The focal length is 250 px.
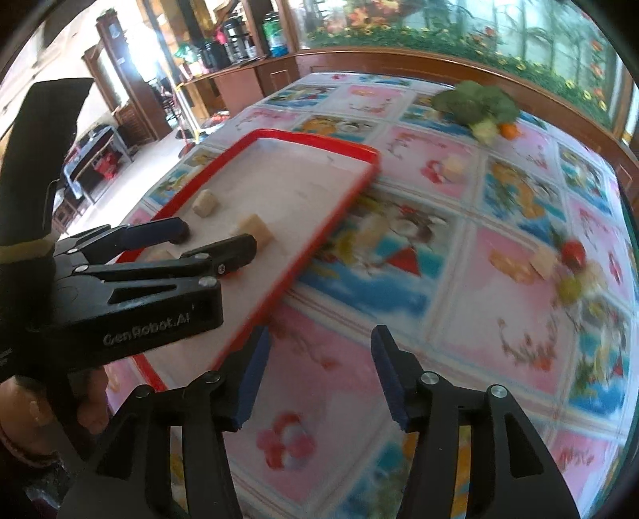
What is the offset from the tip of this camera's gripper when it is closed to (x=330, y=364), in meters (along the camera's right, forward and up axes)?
(0.007, 0.030, -0.031)

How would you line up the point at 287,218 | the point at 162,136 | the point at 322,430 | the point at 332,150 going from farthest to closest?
the point at 162,136 → the point at 332,150 → the point at 287,218 → the point at 322,430

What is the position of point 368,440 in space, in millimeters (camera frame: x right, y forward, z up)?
(33, 127, -112)

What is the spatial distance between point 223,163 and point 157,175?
8.143 feet

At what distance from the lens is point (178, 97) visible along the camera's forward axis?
55.88 inches

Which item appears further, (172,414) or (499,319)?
(499,319)

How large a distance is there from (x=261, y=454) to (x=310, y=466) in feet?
0.115

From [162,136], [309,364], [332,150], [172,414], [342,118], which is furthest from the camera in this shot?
[162,136]

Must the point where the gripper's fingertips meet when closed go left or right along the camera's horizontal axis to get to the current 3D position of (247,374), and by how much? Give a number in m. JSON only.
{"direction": "left", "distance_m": 0.028}

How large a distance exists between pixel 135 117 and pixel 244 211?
4.044 metres

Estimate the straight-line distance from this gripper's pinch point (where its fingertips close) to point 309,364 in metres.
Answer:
0.046

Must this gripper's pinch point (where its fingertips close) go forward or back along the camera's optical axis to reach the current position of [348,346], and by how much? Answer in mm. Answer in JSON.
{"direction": "forward", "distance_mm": 35}

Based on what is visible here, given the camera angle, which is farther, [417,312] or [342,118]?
[342,118]

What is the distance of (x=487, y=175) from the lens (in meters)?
0.225

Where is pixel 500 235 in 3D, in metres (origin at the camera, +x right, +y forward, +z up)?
(0.173, 0.184, 0.029)

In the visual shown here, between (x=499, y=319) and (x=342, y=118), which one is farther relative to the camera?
(x=342, y=118)

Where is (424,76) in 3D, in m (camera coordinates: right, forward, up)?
(0.496, 0.800, 0.881)

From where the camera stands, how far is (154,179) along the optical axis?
2.017m

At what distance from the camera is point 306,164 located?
277 mm

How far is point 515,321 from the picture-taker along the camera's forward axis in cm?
14.3

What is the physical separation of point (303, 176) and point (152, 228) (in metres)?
0.173

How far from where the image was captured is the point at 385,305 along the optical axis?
0.574 feet

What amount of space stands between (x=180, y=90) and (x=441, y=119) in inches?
82.10

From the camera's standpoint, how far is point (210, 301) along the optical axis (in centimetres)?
8.1

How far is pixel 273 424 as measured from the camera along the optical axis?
0.465 feet

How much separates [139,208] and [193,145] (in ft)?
6.896

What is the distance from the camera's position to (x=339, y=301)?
7.22 inches
